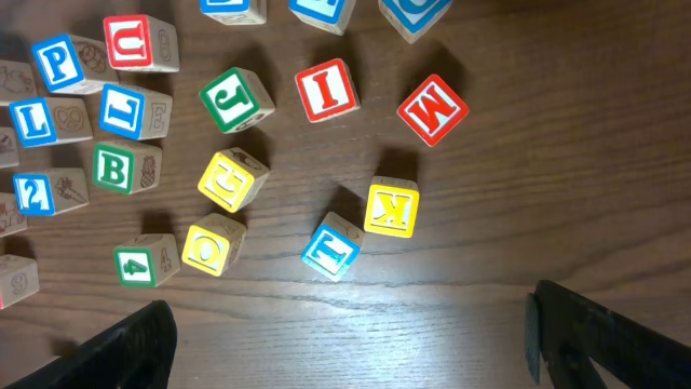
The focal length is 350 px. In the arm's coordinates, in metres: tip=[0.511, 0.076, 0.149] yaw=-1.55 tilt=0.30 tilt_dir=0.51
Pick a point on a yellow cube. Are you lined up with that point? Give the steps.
Yellow cube: pixel (394, 195)
Where the gripper would land: (371, 216)
Offset right in the image ~ 0.013 m
Offset up in the image ~ 0.014 m
Image right, in the arm's axes = (cos(yaw), sin(yaw)) = (cos(-1.55), sin(-1.55)) = (0.021, -1.000)
Image up, in the arm's axes = (-sin(yaw), cos(yaw)) = (1.000, 0.021)
Move = offset right * image right + offset up * image up = 0.013 * (0.021, -1.000) + 0.014 * (1.000, 0.021) = (0.014, -0.013) m
New position = tip + move = (0.511, 0.076) + (0.014, -0.013) = (0.525, 0.063) m
Length of the move = sqrt(0.014**2 + (-0.013)**2) = 0.019 m
Lined up (within 0.02 m)? 0.019 < 0.02, so yes
